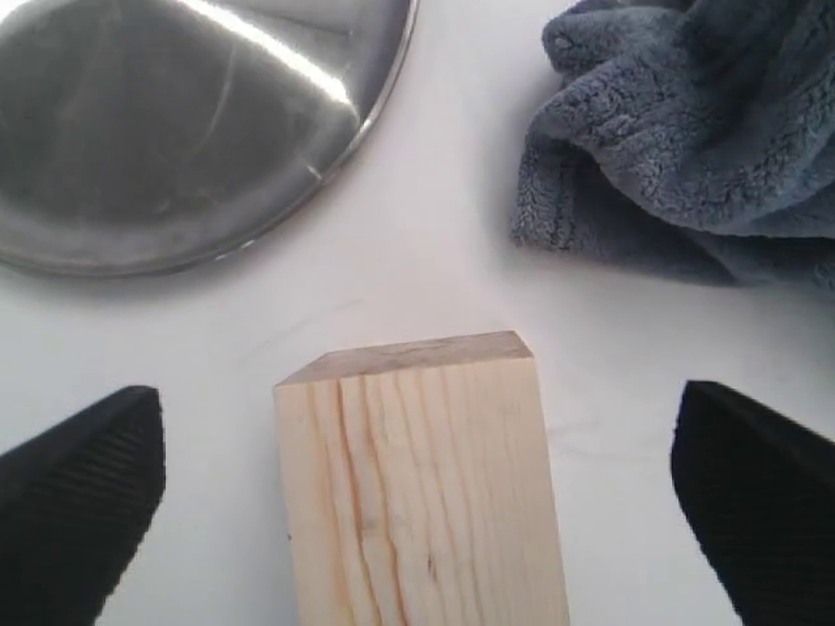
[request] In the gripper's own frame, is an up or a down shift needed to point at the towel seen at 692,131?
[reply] up
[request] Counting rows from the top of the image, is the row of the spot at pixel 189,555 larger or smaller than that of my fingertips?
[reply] larger
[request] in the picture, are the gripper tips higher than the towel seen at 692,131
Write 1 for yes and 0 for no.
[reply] 0
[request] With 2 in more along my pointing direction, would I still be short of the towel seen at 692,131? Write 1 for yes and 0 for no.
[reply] 1
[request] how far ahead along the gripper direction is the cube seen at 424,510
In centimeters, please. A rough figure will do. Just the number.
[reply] 5
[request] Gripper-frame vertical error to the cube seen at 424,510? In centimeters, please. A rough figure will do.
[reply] down by 5
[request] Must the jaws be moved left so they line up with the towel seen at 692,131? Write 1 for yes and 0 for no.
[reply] 0
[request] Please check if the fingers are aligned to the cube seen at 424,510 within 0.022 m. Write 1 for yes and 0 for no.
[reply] 0
